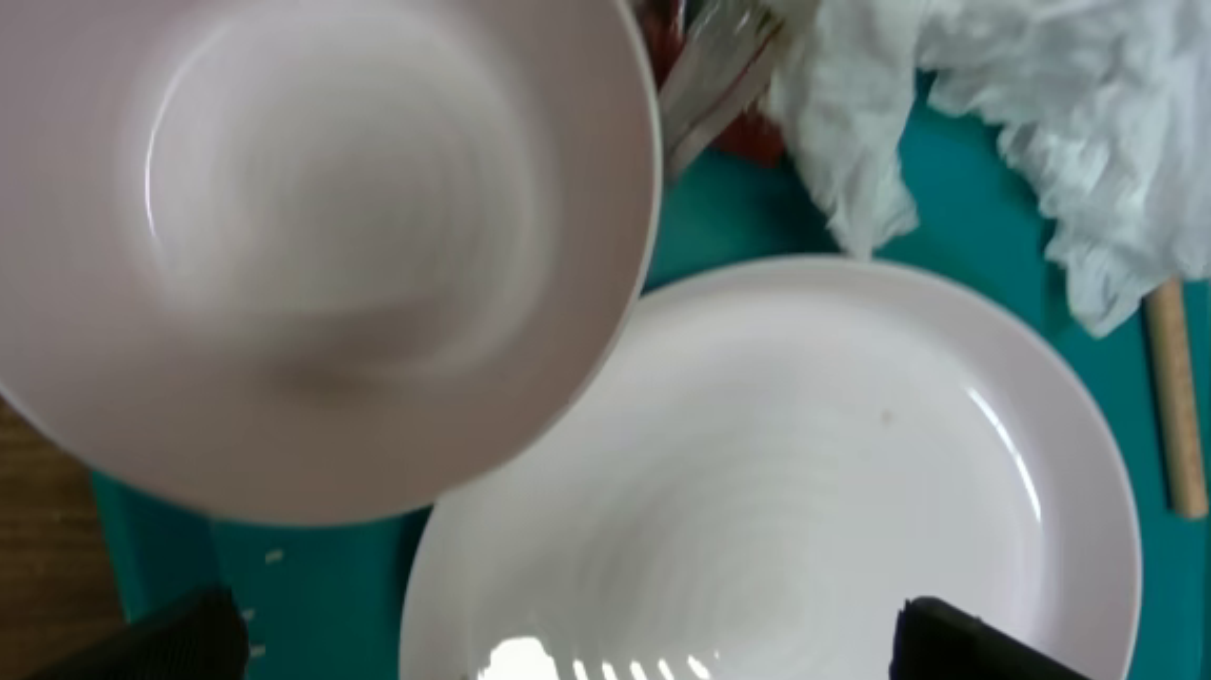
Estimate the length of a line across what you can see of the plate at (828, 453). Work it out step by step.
Actual size ≈ 17.8 cm
Opposite edges: (437, 508), (1134, 508)
Size in the image = 1134 - 437 = 697 px
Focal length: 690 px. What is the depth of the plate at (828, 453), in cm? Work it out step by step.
Distance from the camera = focal length × actual size / size in the image = 690 × 17.8 / 697 = 17.6 cm
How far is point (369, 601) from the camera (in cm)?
17.3
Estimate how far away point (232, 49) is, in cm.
14.1
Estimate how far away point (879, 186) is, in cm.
14.7
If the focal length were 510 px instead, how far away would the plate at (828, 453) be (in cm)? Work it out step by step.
Distance from the camera = focal length × actual size / size in the image = 510 × 17.8 / 697 = 13.0 cm
